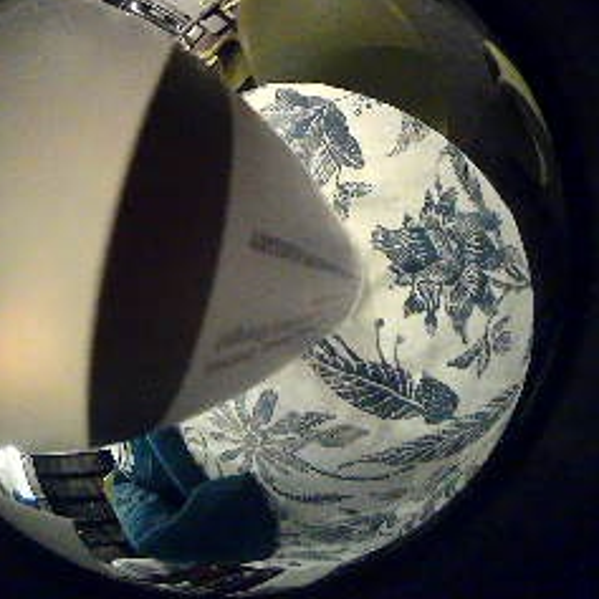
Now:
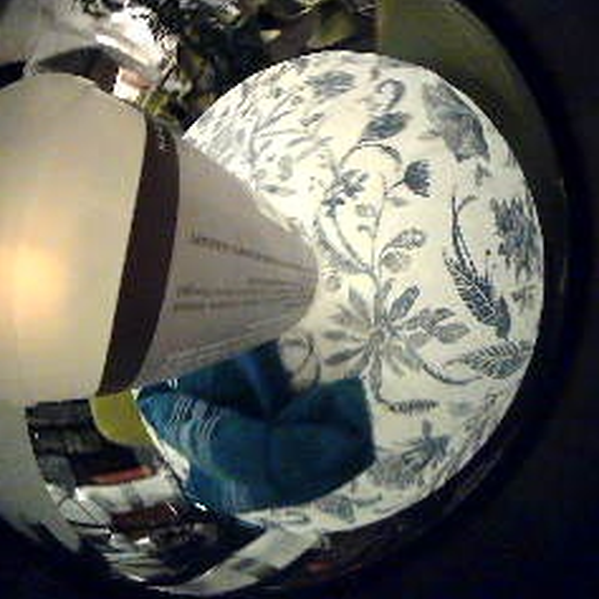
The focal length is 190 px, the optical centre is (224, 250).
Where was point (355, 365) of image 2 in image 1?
[242, 462]
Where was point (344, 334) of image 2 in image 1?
[224, 436]
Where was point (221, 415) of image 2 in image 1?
[149, 500]
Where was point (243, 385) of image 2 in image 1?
[167, 476]
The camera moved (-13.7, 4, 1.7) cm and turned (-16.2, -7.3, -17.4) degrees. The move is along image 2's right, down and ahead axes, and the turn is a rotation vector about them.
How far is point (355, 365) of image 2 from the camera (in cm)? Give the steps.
Match in image 1: (242, 462)
Lens distortion: too large to triangulate
Depth by eye ≈ 13.4 cm
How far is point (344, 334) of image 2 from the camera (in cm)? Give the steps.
Match in image 1: (224, 436)
Lens distortion: too large to triangulate
Depth by eye ≈ 14.9 cm
